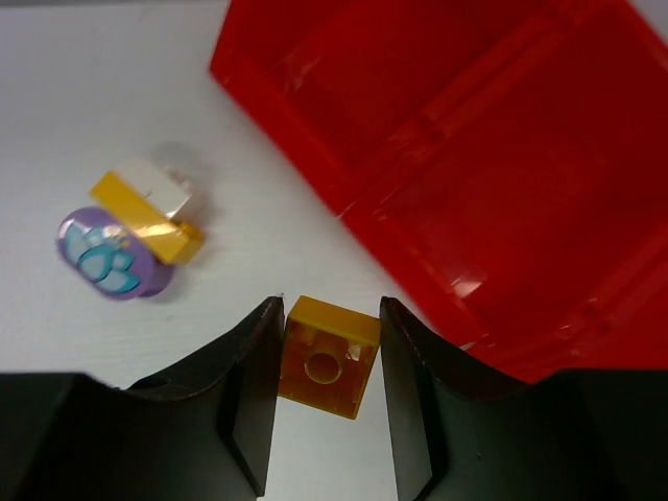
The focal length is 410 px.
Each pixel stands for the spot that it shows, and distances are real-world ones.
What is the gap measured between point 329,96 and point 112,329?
0.683ft

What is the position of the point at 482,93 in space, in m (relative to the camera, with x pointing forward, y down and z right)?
(0.199, -0.076, 0.074)

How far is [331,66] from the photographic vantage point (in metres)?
0.275

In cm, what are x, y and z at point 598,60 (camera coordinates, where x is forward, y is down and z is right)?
(22.4, -10.4, 14.8)

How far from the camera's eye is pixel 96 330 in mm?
263

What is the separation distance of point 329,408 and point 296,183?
16.6 centimetres

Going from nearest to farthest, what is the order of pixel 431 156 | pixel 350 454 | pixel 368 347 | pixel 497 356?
1. pixel 368 347
2. pixel 431 156
3. pixel 497 356
4. pixel 350 454

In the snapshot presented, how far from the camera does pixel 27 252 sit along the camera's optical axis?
26.5 centimetres

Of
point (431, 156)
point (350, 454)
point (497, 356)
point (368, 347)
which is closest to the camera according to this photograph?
point (368, 347)

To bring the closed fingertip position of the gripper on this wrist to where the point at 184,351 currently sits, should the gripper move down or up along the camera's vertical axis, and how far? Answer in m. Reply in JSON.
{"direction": "down", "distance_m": 0.045}

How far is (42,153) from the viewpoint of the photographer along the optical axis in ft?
0.884

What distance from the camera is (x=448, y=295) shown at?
0.226 meters

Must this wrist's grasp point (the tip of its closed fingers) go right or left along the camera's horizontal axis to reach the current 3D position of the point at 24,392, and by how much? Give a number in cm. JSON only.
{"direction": "left", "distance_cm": 2.5}

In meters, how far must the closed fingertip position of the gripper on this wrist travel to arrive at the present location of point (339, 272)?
0.121

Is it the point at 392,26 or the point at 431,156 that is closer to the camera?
the point at 431,156

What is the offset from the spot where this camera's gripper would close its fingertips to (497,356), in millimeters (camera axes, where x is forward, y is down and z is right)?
(70, 37, 89)

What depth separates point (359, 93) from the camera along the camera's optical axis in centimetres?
27.5

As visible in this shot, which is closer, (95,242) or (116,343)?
(95,242)

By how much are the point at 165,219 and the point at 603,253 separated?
245 millimetres

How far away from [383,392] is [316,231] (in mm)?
114

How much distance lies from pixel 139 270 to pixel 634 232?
0.891 ft

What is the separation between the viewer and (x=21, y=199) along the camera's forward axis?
0.877 ft

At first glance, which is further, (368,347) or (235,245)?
(235,245)

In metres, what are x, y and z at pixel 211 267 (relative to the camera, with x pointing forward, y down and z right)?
(0.268, 0.012, -0.077)

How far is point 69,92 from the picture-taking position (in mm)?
273

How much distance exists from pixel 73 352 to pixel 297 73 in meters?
0.233

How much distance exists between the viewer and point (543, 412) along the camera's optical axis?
0.036m
